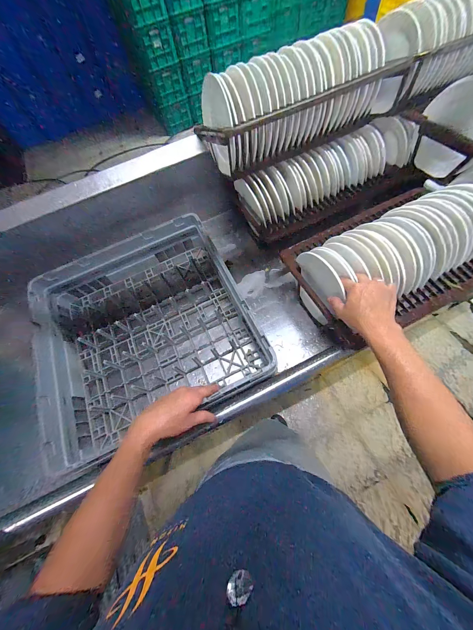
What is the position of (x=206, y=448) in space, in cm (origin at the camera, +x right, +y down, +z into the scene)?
(-15.9, 70.8, 119.8)

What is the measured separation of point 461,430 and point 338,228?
5.316ft

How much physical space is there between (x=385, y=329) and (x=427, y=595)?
0.32m

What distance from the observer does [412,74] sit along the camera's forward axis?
60.6 cm

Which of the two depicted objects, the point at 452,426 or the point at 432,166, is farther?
the point at 452,426

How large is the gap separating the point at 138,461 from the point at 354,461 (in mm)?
1363

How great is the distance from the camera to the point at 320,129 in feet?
2.01

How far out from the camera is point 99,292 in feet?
2.36

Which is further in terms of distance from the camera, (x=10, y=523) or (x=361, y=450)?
(x=361, y=450)

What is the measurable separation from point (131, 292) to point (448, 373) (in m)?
1.86

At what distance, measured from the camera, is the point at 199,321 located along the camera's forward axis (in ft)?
2.16

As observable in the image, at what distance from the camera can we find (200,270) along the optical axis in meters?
0.73

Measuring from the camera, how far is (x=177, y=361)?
0.62m

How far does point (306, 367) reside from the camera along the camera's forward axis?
1.742 feet

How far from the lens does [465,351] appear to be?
1.48m

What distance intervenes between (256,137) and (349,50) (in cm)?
28.8

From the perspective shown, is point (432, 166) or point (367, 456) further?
point (367, 456)

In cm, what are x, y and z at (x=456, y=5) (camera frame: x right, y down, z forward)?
(56.0, -78.9, 57.3)

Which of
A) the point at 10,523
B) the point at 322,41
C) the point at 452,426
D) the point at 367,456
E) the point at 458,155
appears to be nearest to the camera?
the point at 10,523

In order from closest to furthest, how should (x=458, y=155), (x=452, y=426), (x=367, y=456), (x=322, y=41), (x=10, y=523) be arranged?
(x=10, y=523) < (x=322, y=41) < (x=458, y=155) < (x=367, y=456) < (x=452, y=426)

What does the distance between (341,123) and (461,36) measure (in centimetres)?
34.1

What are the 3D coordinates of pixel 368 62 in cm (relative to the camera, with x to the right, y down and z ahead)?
(32.0, -61.2, 54.4)

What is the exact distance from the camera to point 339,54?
1.732 ft
